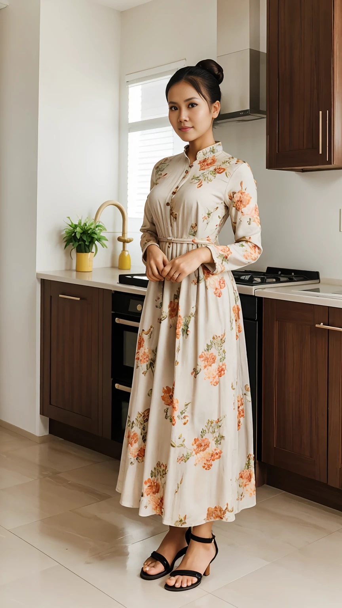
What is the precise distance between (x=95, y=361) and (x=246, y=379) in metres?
1.18

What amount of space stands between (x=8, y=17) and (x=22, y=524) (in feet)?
8.95

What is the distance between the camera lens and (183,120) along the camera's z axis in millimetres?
1807

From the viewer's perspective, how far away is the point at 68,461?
9.99ft

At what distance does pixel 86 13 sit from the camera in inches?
135

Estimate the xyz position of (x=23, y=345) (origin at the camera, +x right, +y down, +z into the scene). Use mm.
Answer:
(-843, 239, 3410)

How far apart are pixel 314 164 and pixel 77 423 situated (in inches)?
69.3

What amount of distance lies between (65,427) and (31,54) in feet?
6.76

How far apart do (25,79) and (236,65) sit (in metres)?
1.25

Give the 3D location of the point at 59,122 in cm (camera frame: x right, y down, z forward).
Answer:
(-62, -101, 332)

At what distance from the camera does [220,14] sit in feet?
9.29

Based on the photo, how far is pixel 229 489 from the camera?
184 centimetres

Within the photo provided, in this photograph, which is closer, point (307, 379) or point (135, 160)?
point (307, 379)

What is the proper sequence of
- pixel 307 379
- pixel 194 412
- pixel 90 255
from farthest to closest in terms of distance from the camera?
pixel 90 255 → pixel 307 379 → pixel 194 412

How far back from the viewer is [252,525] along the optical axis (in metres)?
2.33

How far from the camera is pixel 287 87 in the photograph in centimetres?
249

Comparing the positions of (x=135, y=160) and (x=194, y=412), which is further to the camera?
(x=135, y=160)

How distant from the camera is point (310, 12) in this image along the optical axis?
2391 mm

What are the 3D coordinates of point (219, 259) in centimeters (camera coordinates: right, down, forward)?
(15, -13, 179)

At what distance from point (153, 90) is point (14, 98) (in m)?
0.81

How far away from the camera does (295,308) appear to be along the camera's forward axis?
2340 mm

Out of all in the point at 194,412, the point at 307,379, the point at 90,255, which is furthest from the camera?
the point at 90,255

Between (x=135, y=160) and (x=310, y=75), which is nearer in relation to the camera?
(x=310, y=75)
